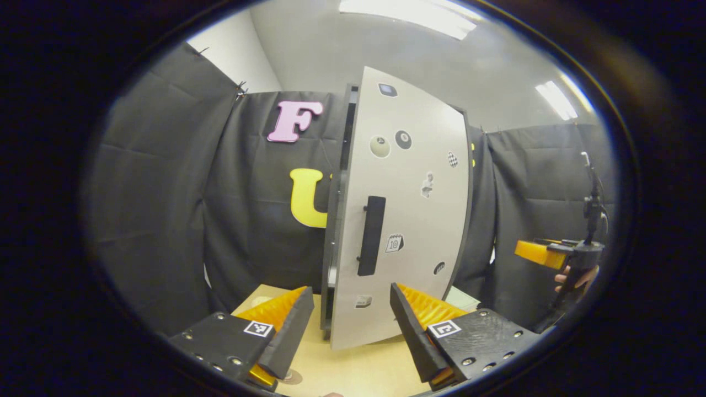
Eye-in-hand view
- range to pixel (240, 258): 774 mm
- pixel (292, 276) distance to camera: 817 mm
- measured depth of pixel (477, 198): 871 mm
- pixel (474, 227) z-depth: 863 mm
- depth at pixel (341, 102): 952 mm
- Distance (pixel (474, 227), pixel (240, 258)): 1358 mm
